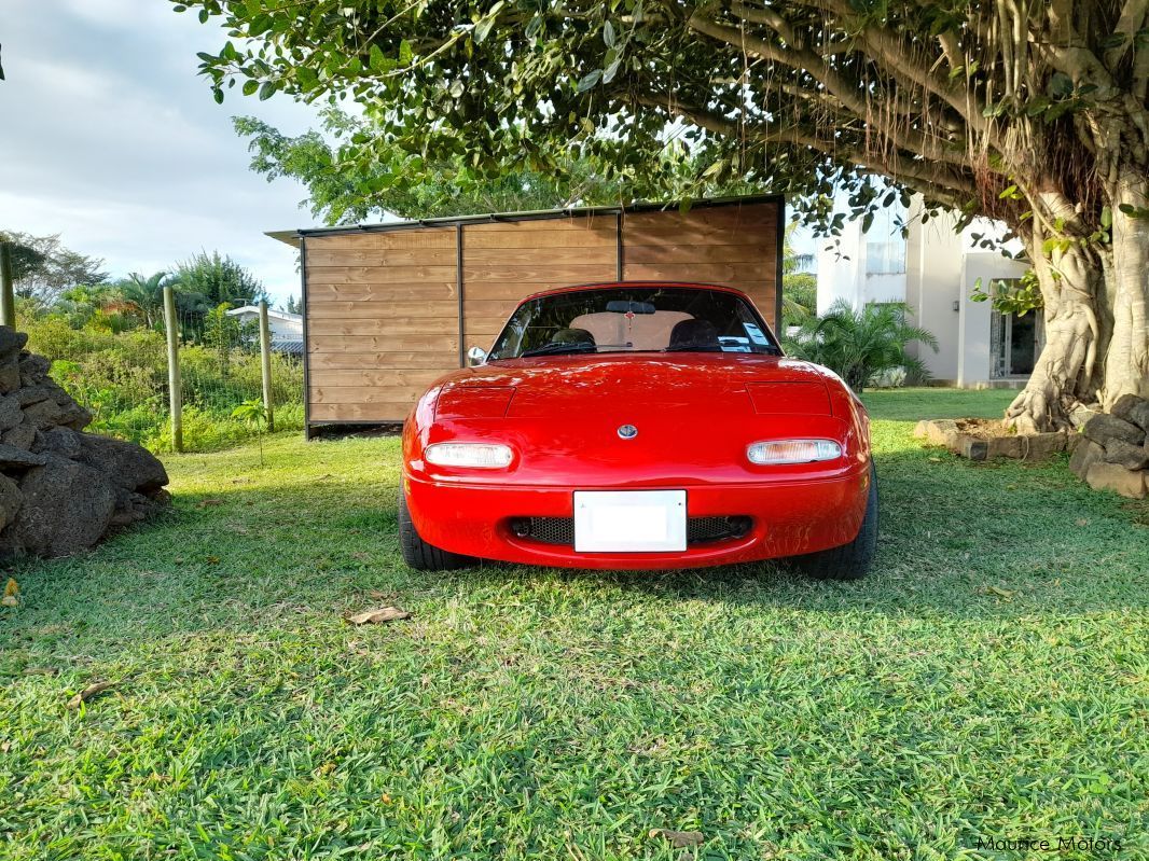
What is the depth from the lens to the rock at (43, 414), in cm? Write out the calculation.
Edges: (23, 412), (63, 412)
True size across the line of sight: about 19.0 cm
Apparent size = 63 - 23 = 40 px
Focal length: about 690 px
Depth = focal length * true size / apparent size = 690 * 19.0 / 40 = 327.8 cm
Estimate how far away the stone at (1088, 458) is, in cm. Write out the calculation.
Edges: (1096, 443), (1072, 473)
True size across the line of sight: about 25.0 cm
Apparent size = sqrt((1096 - 1072)^2 + (473 - 443)^2) = 38 px
Depth = focal length * true size / apparent size = 690 * 25.0 / 38 = 453.9 cm
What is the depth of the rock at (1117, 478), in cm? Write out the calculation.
Edges: (1086, 473), (1148, 487)
True size across the line of sight: about 37.5 cm
Apparent size = sqrt((1148 - 1086)^2 + (487 - 473)^2) = 64 px
Depth = focal length * true size / apparent size = 690 * 37.5 / 64 = 404.3 cm
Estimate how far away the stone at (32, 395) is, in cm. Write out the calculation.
Edges: (10, 402), (51, 388)
True size across the line of sight: about 20.6 cm
Apparent size = sqrt((51 - 10)^2 + (402 - 388)^2) = 43 px
Depth = focal length * true size / apparent size = 690 * 20.6 / 43 = 330.6 cm
